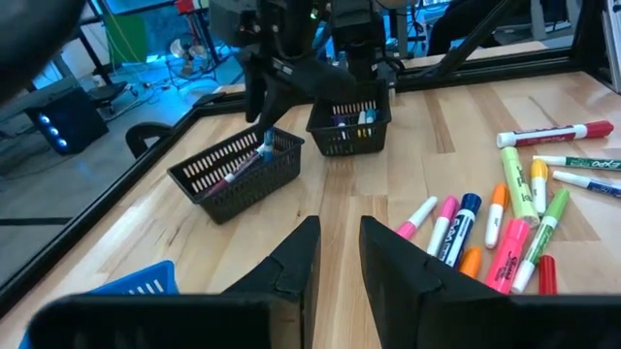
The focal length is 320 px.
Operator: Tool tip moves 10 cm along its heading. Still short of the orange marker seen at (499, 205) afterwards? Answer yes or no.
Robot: Yes.
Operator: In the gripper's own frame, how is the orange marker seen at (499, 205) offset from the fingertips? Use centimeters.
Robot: It's 17.1 cm right, 7.4 cm down and 18.1 cm forward.
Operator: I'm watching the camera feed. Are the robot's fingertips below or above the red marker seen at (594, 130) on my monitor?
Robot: In the picture, the robot's fingertips are below the red marker seen at (594, 130).
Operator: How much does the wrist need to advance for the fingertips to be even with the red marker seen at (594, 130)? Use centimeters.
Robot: 26.4 cm from the fingertips.
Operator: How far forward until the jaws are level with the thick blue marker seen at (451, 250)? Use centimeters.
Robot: About 13.5 cm, forward only.
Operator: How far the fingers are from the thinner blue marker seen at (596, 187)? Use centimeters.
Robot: I'd put it at 32.7 cm.
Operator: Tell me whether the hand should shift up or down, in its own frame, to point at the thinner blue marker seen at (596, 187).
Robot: The gripper should go down.
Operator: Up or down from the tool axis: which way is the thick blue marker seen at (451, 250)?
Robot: Move the gripper down.
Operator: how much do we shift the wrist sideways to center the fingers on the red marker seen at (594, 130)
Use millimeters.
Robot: Around 317 mm right.
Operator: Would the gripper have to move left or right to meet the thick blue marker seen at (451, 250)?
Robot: From what I can see, right.
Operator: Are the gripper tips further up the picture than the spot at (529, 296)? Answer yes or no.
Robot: Yes.
